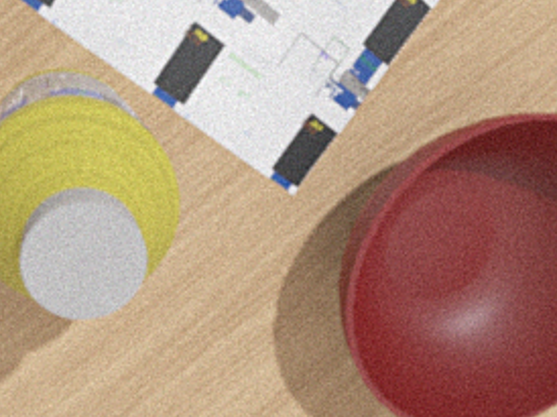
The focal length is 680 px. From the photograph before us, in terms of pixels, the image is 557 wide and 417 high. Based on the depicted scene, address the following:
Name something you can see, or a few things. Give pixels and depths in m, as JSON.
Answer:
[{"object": "bowl", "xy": [499, 269], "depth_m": 0.375}, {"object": "bottle", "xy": [80, 222], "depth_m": 0.153}]

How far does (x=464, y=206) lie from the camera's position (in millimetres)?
358

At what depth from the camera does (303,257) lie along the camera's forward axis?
1.123 feet

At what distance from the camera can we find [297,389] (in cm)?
36.5

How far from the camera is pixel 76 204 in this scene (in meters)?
0.152

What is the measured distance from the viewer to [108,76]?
28.7 cm

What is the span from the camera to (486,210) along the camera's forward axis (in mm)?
364

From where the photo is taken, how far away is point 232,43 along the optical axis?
11.82 inches

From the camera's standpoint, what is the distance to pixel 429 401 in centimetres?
33.9
